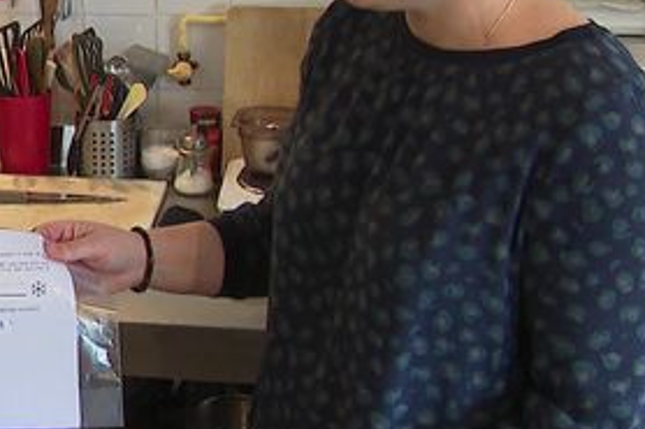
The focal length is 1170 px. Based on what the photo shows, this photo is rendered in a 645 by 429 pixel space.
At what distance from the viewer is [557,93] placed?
0.84 m

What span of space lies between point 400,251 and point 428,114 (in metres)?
0.11

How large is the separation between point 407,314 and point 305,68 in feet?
0.94

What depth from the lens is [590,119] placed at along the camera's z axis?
32.7 inches

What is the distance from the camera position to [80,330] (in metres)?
1.19

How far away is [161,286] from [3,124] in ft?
2.40

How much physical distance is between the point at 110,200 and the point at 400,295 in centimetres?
90

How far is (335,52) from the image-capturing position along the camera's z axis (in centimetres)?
103

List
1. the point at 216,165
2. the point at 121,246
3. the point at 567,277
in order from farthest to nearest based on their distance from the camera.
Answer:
1. the point at 216,165
2. the point at 121,246
3. the point at 567,277

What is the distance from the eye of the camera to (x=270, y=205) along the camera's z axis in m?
1.17

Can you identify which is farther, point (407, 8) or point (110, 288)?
point (110, 288)

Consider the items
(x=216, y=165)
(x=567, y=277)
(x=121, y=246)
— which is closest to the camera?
(x=567, y=277)

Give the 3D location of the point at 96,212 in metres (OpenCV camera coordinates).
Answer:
(-0.33, 0.00, 1.67)

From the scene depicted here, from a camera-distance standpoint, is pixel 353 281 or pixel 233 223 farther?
pixel 233 223

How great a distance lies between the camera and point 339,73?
1.01m

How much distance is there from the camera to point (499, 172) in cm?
86

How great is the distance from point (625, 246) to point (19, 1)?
132 centimetres

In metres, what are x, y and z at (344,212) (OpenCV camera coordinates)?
(0.02, 0.00, 0.97)

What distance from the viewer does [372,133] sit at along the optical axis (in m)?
0.96

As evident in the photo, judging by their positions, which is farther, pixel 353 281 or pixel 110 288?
pixel 110 288

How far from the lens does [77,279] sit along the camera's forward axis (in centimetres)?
115

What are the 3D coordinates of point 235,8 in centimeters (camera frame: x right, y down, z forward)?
(-14, -33, 184)

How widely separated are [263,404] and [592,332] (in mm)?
363
